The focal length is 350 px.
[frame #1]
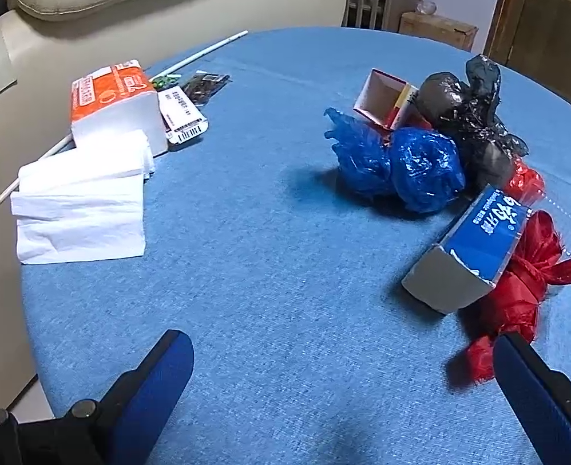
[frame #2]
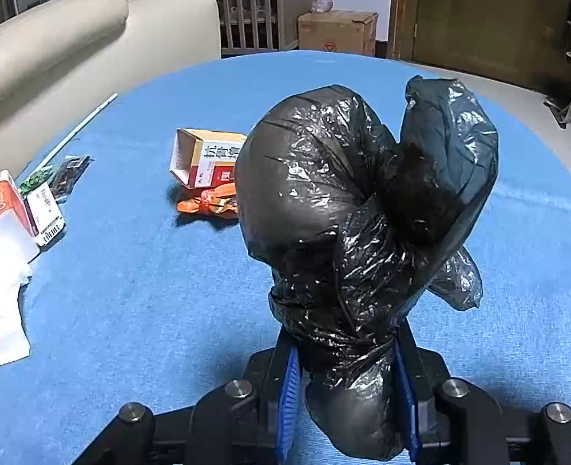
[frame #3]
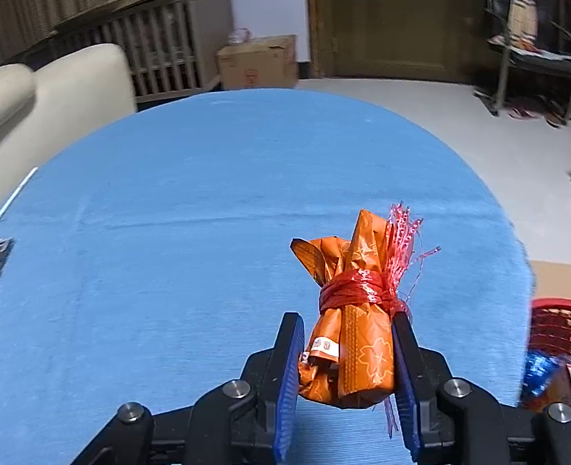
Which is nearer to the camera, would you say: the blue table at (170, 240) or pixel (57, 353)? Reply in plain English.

The nearer one is pixel (57, 353).

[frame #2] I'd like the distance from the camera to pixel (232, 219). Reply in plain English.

Approximately 35.5 cm.

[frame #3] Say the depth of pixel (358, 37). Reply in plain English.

Pixel (358, 37) sits about 230.7 cm away.

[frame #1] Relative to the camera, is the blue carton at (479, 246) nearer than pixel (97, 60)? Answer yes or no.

yes

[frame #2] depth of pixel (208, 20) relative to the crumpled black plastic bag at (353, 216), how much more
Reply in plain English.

78.9 cm.

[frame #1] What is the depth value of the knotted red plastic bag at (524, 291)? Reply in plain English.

It's roughly 18.1 cm from the lens.

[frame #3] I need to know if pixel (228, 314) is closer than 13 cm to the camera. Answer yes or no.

no

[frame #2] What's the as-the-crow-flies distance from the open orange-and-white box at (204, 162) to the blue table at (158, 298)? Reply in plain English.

Roughly 13.3 cm in a straight line.

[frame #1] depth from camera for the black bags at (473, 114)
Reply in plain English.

Depth: 25.2 cm.

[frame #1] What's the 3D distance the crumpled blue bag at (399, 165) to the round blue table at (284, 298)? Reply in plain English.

I'd say 12.7 cm.

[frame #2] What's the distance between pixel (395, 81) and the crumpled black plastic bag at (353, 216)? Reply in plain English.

Straight line: 59.6 cm.

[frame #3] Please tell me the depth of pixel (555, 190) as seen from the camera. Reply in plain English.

That's 128.3 cm.

